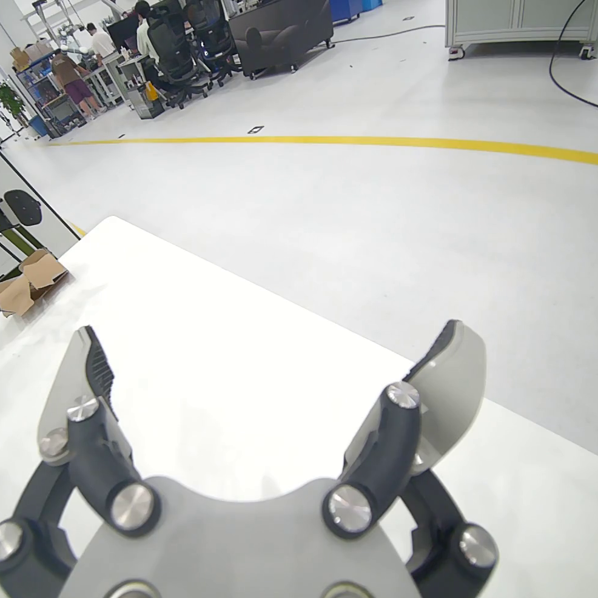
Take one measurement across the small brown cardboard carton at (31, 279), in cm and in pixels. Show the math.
Physical size: about 14.8 cm
Edge pixels: (0, 307), (55, 258)
Size in the image = sqrt((55 - 0)^2 + (307 - 258)^2) = 74 px
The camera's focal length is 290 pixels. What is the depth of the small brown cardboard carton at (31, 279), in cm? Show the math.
Distance from the camera = focal length * physical size / size in the image = 290 * 14.8 / 74 = 58.0 cm
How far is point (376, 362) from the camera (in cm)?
28.0
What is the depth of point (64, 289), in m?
0.58
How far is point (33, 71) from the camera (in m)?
3.12
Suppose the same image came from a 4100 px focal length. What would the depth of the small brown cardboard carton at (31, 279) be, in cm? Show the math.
Distance from the camera = focal length * physical size / size in the image = 4100 * 14.8 / 74 = 820.0 cm
